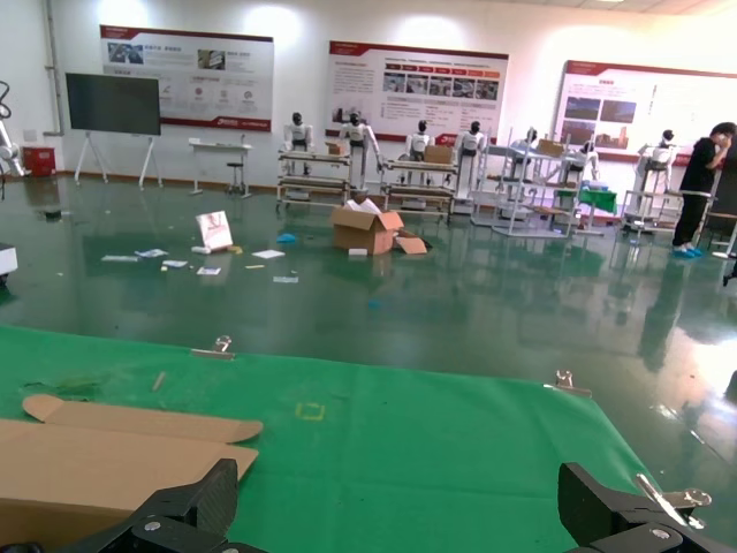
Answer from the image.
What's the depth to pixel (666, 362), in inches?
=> 113.4 in
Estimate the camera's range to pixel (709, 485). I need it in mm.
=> 1802 mm
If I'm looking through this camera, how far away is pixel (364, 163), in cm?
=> 700.8 cm
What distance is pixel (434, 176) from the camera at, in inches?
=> 283.8 in
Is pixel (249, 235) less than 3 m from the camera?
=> no
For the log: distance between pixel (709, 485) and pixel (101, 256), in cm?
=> 426.1 cm
